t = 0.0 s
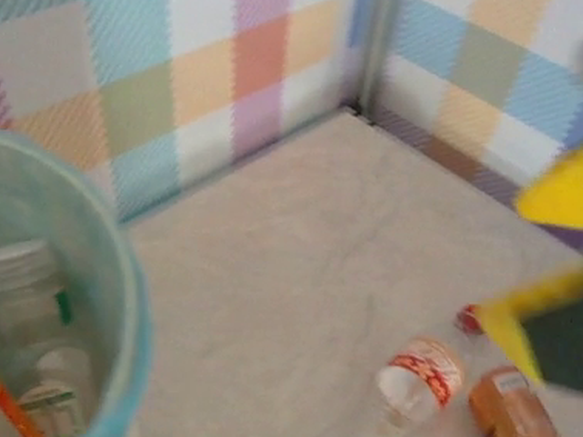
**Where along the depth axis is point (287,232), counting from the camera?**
0.705 meters

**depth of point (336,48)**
0.846 meters

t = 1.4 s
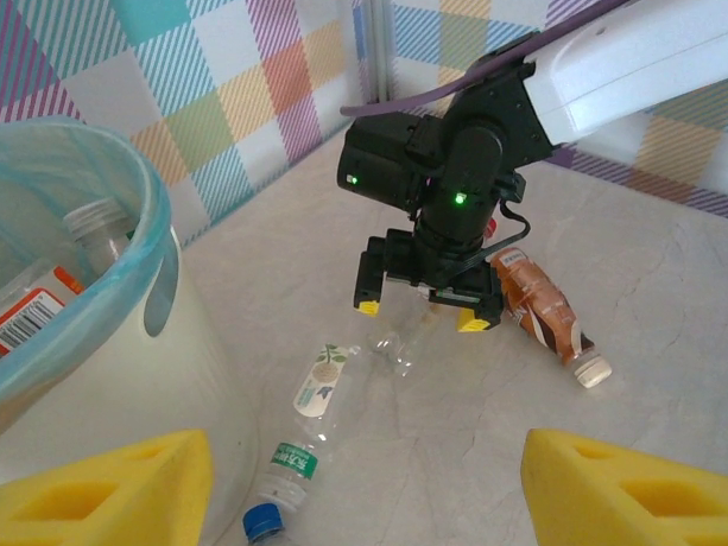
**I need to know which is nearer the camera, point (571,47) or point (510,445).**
Point (571,47)

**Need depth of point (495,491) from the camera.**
0.410 meters

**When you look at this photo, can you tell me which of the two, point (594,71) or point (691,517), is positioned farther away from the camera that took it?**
Point (594,71)

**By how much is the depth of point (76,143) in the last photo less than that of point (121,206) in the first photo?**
0.375 meters

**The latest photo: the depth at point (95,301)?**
0.202 meters

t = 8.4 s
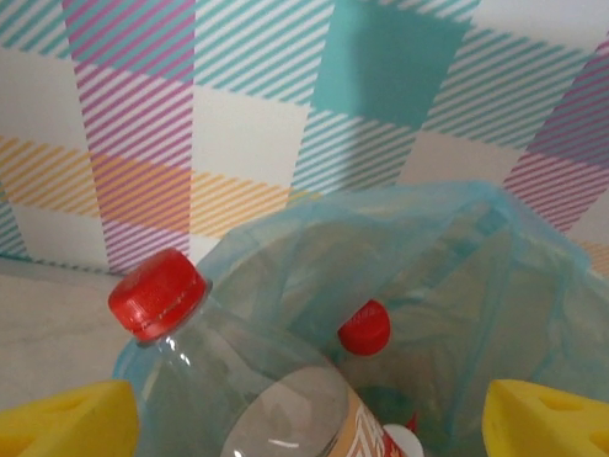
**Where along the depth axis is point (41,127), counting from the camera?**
0.394 meters

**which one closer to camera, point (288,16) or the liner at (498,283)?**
The liner at (498,283)

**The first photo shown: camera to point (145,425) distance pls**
0.517 meters

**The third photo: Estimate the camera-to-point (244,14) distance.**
0.311 meters

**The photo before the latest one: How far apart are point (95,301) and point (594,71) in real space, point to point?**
0.278 meters

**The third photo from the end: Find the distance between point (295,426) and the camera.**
0.530 meters

